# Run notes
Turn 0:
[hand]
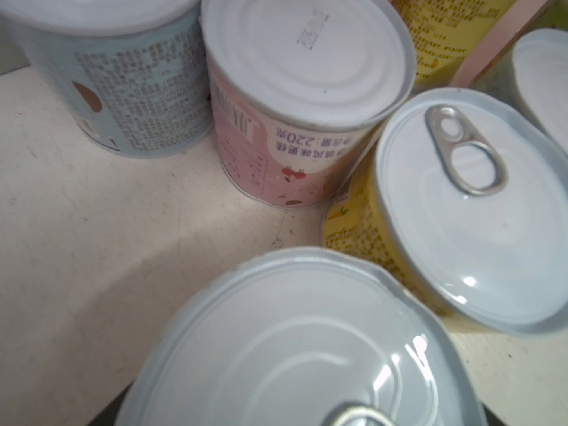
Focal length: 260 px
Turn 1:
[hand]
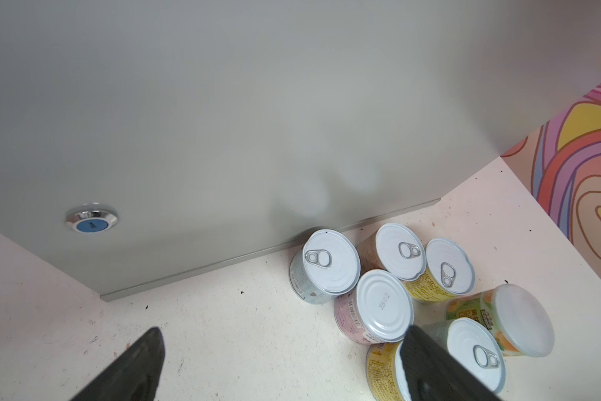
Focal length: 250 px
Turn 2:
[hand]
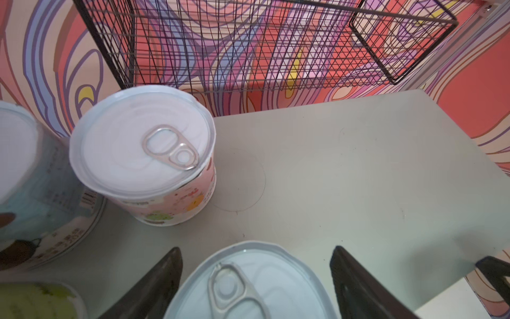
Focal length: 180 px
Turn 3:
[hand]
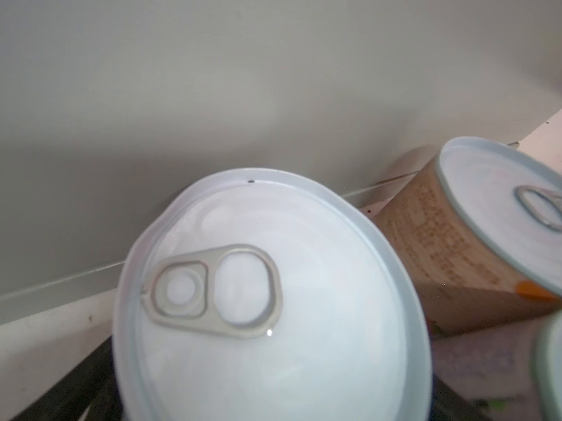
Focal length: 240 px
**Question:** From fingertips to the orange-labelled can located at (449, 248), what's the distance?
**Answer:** Around 0.087 m.

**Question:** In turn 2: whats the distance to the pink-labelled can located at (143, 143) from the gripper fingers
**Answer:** Around 0.086 m.

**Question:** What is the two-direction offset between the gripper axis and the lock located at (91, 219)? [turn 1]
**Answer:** Left by 0.114 m; up by 0.008 m.

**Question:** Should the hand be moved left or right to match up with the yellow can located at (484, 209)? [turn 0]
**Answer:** Right.

